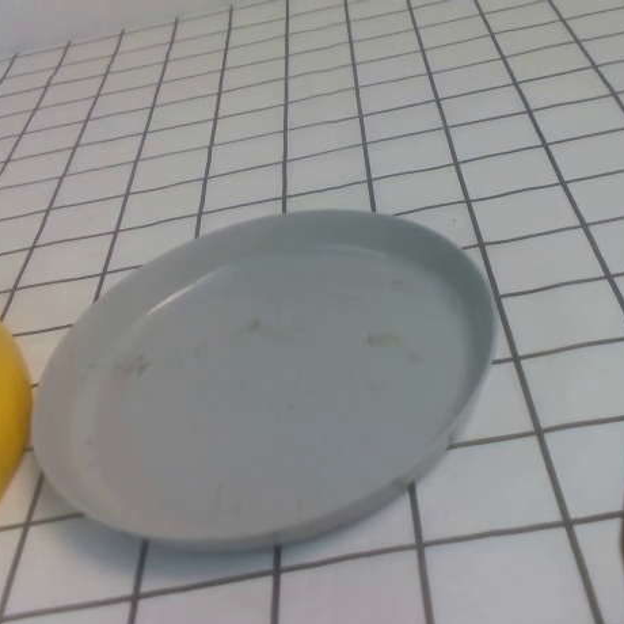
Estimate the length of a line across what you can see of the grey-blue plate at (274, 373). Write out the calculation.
Actual size ≈ 18.6 cm
Edges: (36, 459), (495, 306)
Size in the image = sqrt((495 - 36)^2 + (459 - 306)^2) = 484 px
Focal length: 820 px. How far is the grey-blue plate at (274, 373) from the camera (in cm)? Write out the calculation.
Depth = focal length * actual size / size in the image = 820 * 18.6 / 484 = 31.5 cm
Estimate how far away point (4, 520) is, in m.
0.318
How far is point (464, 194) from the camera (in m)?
0.429
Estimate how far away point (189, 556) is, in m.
0.288
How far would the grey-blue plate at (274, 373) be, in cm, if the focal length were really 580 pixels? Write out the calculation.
Depth = focal length * actual size / size in the image = 580 * 18.6 / 484 = 22.3 cm
